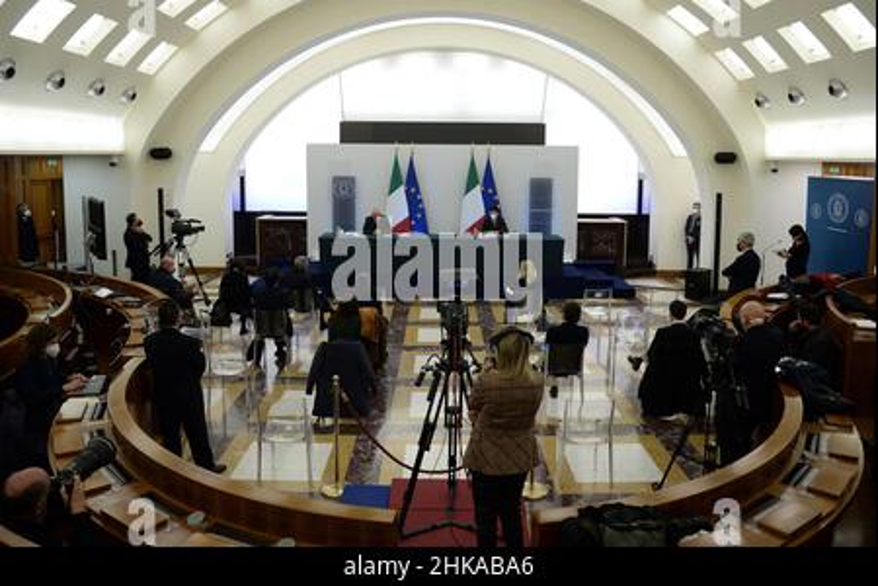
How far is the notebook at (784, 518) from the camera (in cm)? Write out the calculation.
Edges: (766, 530), (811, 503)
True span ≈ 24.7 cm
Span in pixels = √((811 - 766)² + (530 - 503)²) = 52 px
Focal length ≈ 900 px
Depth = focal length · true span / span in pixels = 900 · 24.7 / 52 = 427.5 cm
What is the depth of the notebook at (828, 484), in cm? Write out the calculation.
Edges: (812, 475), (849, 485)
True span ≈ 20.1 cm
Span in pixels = √((849 - 812)² + (485 - 475)²) = 38 px
Depth = focal length · true span / span in pixels = 900 · 20.1 / 38 = 476.1 cm
